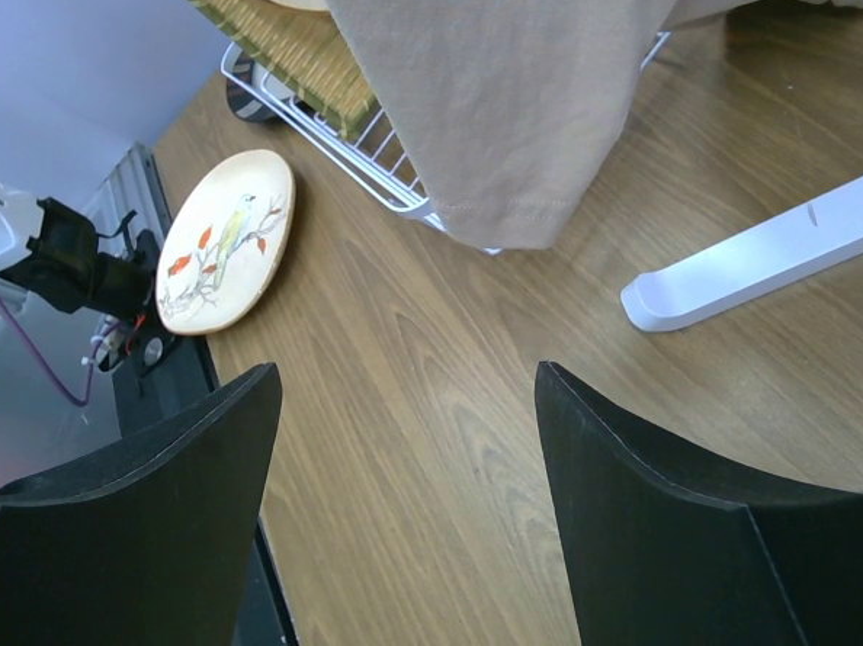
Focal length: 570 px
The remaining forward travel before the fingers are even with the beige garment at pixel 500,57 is 10.3 centimeters.
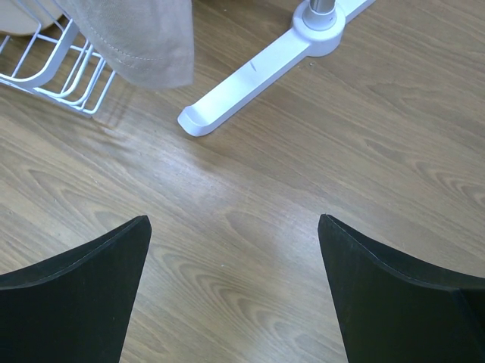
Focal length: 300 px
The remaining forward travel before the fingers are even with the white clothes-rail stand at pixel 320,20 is 24.0 centimeters.
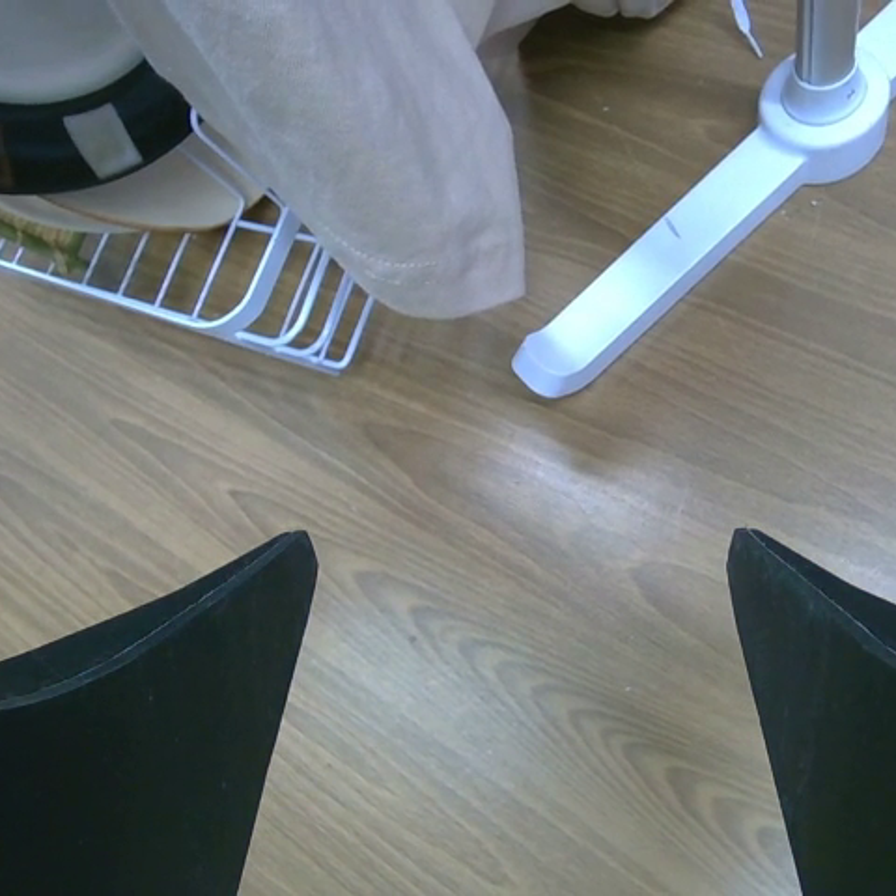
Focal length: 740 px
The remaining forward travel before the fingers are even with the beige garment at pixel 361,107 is 9.3 centimeters.
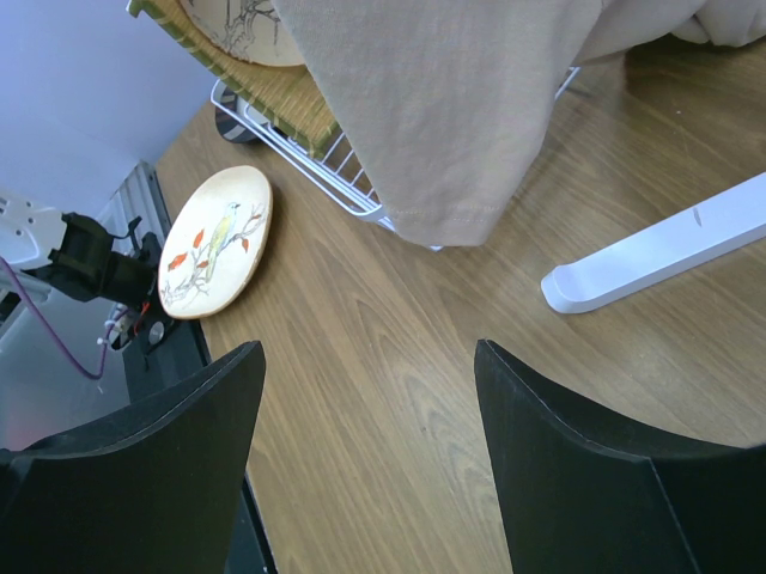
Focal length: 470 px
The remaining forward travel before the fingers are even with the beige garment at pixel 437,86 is 10.2 centimeters.
